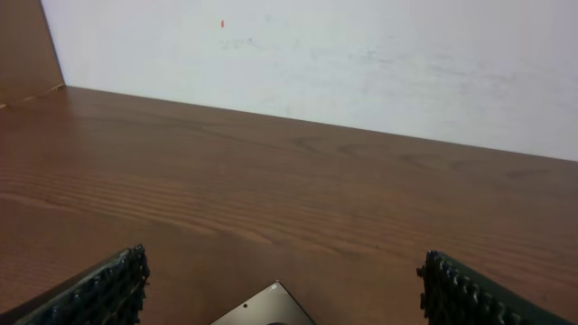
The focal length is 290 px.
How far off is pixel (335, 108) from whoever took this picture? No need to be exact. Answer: 60 centimeters
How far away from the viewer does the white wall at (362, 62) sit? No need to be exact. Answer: 55 centimeters
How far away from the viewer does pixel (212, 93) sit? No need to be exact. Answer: 62 centimeters
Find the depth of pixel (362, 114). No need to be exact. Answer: 60 centimeters
